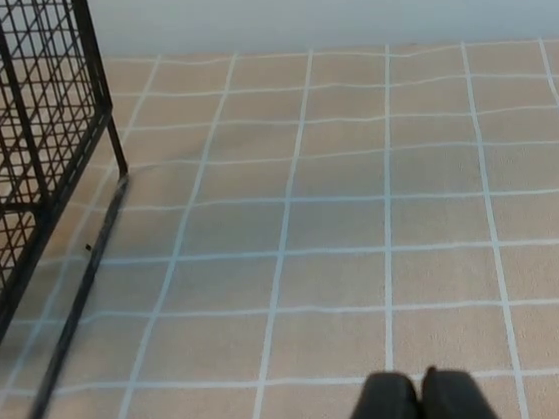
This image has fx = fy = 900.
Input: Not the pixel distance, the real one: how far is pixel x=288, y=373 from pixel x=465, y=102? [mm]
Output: 236 mm
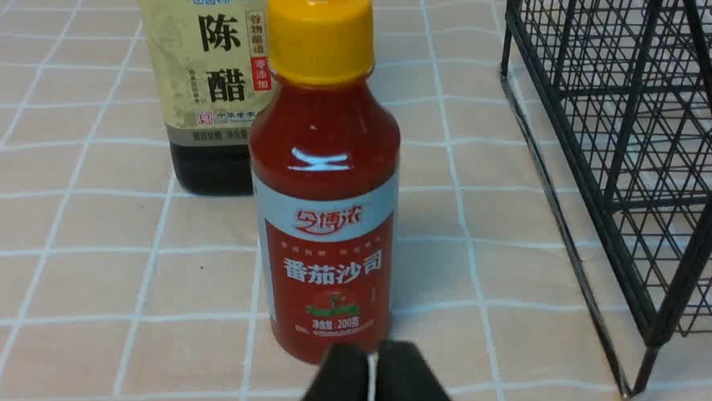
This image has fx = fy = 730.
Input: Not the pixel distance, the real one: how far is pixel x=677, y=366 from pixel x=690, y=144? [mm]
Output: 161 mm
